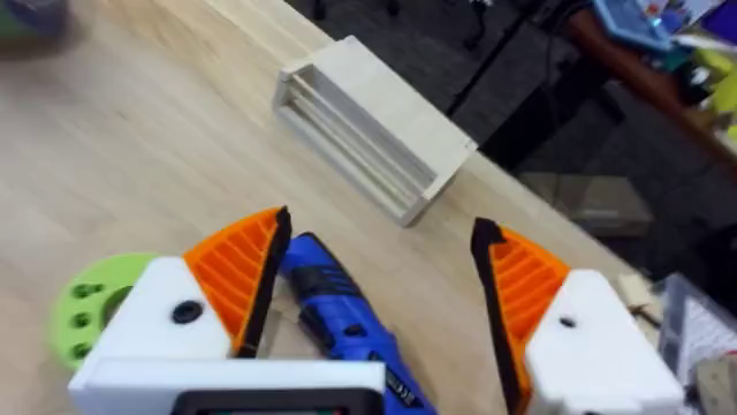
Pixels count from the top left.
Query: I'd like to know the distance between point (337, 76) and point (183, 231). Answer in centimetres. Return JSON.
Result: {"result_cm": 20.2}
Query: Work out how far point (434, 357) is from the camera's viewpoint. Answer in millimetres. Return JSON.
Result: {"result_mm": 358}
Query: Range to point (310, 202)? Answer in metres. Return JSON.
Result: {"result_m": 0.391}
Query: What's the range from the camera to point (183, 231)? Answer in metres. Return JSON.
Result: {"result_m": 0.333}
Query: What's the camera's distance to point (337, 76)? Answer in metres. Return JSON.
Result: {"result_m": 0.412}
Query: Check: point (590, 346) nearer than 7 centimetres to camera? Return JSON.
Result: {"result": false}
